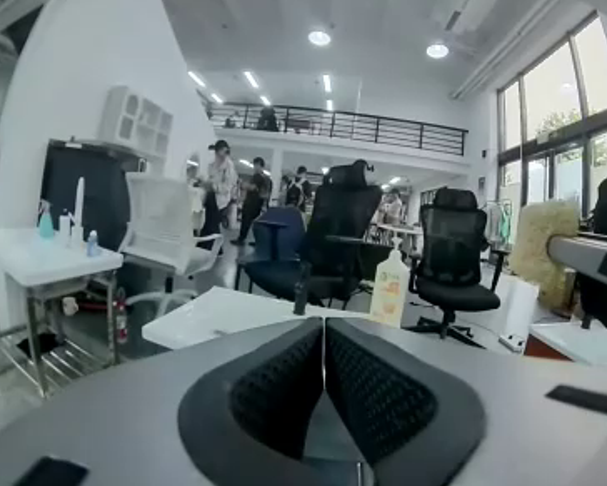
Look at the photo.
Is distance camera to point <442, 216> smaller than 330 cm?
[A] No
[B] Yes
[B] Yes
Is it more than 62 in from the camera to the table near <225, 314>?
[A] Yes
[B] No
[B] No
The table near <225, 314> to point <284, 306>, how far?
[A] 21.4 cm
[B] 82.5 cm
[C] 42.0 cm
[A] 21.4 cm
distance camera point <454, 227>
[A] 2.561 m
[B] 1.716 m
[B] 1.716 m
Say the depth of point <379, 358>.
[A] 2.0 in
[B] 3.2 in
[B] 3.2 in
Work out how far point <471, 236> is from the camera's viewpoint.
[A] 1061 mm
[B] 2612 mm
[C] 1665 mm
[C] 1665 mm
